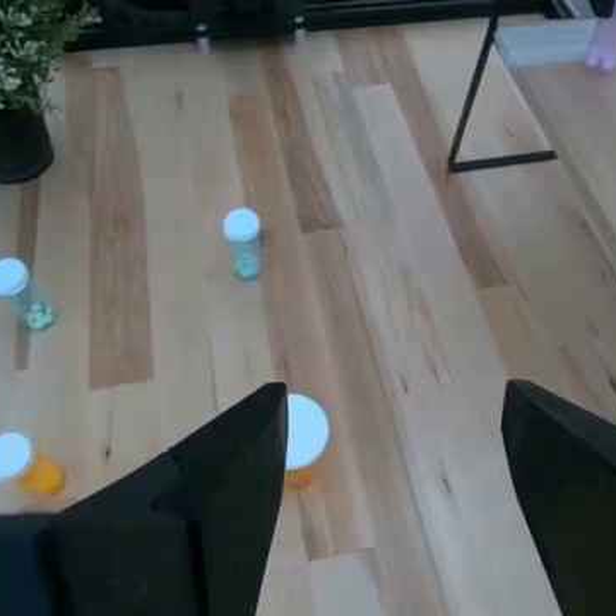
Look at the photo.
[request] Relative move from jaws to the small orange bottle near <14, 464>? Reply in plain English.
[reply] Along the gripper's own axes, the small orange bottle near <14, 464> is offset from the fingertips by 20 cm left, 13 cm down and 16 cm forward.
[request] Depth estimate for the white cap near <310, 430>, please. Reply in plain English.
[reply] The white cap near <310, 430> appears at a camera distance of 33 cm.
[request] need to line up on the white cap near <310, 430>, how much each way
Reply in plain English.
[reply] The in-plane displacement between the gripper axis and the white cap near <310, 430> amounts to 3 cm left and 12 cm down.
